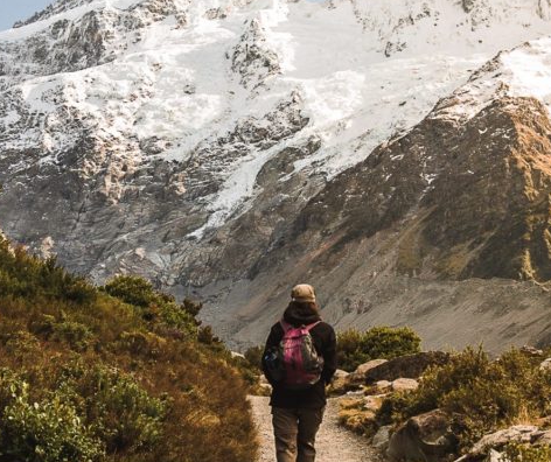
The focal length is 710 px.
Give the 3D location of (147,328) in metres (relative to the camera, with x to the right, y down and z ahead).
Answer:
(-3.34, 2.65, 20.28)

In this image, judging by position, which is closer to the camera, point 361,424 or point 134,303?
point 361,424

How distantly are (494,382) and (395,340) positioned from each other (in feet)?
107

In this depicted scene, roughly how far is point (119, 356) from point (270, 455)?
393 centimetres

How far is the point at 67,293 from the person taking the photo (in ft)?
57.1

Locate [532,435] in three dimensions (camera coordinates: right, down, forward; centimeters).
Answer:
(366, 293, 970)

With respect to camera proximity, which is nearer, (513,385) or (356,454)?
(513,385)

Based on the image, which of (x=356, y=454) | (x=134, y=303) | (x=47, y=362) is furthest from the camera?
(x=134, y=303)

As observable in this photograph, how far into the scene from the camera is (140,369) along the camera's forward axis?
1333 cm

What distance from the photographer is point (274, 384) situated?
10.1 m

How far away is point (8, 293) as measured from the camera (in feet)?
46.9

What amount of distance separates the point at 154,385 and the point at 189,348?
20.5ft

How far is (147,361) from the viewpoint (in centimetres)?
1448

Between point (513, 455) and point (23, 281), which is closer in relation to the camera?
point (513, 455)

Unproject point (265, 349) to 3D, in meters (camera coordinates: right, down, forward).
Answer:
(-0.10, 1.74, 10.63)

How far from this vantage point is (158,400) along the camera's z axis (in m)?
9.99

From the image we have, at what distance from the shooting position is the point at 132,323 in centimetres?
1791

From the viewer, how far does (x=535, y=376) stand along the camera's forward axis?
44.4ft

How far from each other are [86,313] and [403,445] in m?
7.28

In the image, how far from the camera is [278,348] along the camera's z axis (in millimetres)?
10227

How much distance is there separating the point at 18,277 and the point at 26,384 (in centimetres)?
815

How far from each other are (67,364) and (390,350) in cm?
3589

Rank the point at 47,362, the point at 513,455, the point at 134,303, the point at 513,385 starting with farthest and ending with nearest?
the point at 134,303
the point at 513,385
the point at 47,362
the point at 513,455
